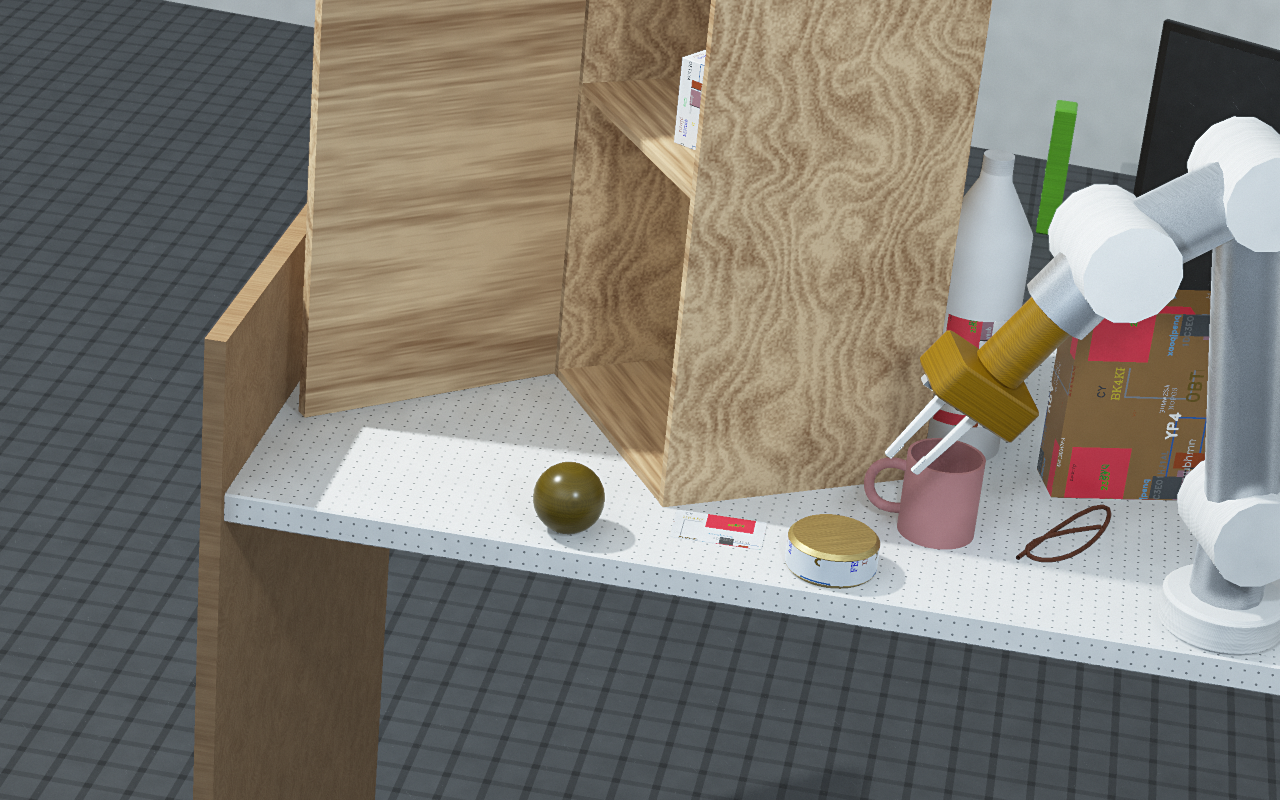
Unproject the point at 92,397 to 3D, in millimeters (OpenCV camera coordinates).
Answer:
(-926, -4, 4916)

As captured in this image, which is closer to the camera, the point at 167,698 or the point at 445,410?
the point at 445,410

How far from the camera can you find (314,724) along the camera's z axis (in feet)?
10.646

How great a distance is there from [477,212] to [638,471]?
0.301 meters

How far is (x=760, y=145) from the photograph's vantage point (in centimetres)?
260.9

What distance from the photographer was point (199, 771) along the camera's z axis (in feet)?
9.253

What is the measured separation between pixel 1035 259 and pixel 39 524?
2218 millimetres

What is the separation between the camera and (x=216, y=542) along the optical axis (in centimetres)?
270.6

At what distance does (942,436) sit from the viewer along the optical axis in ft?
9.443

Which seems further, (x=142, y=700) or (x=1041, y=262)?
(x=1041, y=262)

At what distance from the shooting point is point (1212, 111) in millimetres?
2940

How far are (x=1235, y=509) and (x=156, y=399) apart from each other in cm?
274.5

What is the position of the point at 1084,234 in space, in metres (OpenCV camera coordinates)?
(0.364, -0.135, 2.378)

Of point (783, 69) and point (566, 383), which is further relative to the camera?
point (566, 383)

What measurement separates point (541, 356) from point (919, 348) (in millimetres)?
411

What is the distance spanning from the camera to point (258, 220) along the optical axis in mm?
5652

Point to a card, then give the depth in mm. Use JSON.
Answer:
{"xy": [718, 529], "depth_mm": 2716}

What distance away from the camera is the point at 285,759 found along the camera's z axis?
3.126 meters
